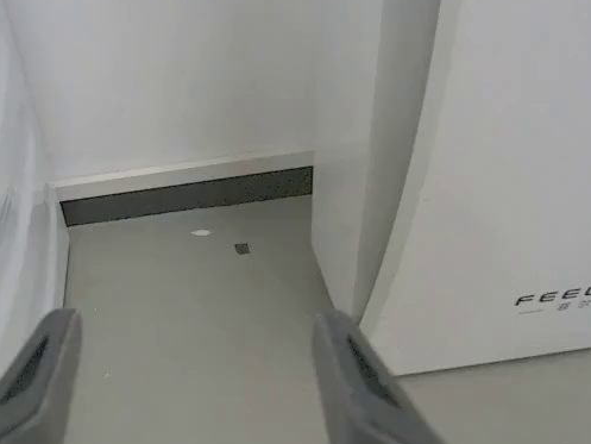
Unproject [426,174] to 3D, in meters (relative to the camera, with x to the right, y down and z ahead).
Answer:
(0.083, -0.030, 0.411)

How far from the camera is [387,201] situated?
1.552ft

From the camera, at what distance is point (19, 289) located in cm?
47.3

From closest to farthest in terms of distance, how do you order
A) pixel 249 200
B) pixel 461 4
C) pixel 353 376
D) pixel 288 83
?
pixel 353 376, pixel 461 4, pixel 288 83, pixel 249 200

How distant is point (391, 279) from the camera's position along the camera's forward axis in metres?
0.473

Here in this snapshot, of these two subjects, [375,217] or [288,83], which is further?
[288,83]

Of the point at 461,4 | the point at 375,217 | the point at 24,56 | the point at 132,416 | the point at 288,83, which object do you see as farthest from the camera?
the point at 288,83

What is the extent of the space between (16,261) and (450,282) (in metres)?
0.363

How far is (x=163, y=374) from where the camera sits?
57.1 centimetres

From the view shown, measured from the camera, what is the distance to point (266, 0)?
677 mm

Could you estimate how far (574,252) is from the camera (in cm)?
49.1

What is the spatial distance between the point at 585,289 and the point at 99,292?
49.3cm

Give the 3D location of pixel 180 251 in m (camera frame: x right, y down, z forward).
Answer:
(-0.145, 0.037, 0.735)

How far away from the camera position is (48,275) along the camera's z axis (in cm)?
60.3

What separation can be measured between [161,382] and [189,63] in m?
0.371

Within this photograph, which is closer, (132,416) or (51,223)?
(132,416)

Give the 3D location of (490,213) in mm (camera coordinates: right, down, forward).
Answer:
(134, -4, 443)

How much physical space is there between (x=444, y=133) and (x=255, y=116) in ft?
1.291

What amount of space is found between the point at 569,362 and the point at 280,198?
15.69 inches

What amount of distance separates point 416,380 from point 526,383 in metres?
0.098

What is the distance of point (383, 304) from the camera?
493mm

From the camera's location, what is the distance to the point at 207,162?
0.776 meters

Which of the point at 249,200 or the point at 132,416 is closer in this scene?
the point at 132,416
